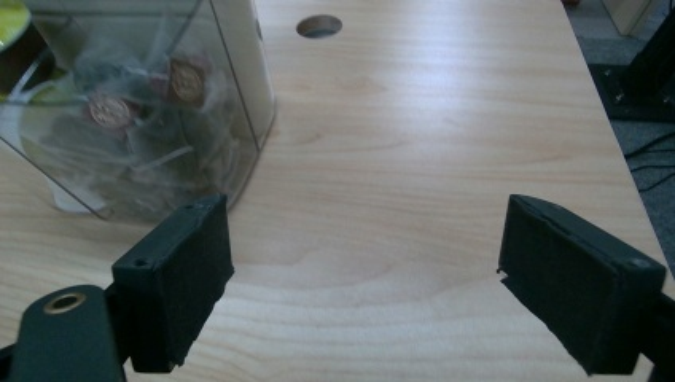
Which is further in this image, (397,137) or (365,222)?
(397,137)

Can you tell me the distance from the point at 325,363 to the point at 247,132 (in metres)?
0.151

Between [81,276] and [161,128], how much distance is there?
119mm

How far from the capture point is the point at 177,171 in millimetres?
189

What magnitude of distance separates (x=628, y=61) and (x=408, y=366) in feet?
5.556

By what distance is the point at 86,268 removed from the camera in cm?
21.7

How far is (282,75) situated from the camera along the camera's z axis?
321 millimetres

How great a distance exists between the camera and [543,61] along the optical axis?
30.6 cm

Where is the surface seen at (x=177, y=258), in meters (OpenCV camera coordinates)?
(-0.032, 0.014, 0.070)

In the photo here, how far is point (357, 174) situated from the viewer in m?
0.245

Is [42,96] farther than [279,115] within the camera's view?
No

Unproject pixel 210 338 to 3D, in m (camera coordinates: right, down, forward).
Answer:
(-0.068, 0.080, 0.186)

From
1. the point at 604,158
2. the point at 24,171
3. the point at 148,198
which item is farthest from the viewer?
the point at 24,171

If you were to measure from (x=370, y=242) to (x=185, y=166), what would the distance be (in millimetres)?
115

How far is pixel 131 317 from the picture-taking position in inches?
2.58

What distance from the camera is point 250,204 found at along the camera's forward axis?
23.5cm

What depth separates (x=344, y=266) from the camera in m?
0.205

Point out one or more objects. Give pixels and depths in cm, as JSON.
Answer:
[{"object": "box", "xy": [239, 72], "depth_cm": 21.2}]
